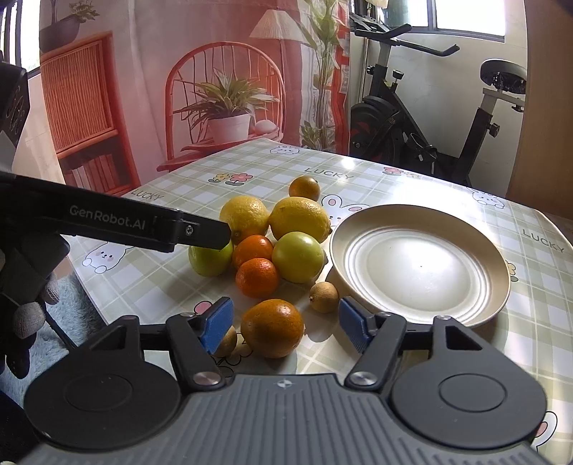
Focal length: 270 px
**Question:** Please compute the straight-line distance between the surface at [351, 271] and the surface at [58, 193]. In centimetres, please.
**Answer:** roughly 23.9 centimetres

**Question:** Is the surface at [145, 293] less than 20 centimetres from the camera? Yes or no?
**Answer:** No.

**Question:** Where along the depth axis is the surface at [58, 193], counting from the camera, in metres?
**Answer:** The depth is 0.080 metres.

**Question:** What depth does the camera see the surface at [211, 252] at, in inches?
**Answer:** Approximately 9.7 inches.

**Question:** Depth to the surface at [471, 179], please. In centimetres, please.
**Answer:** About 109.8 centimetres.

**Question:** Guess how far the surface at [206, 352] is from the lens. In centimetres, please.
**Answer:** Roughly 6.9 centimetres from the viewpoint.

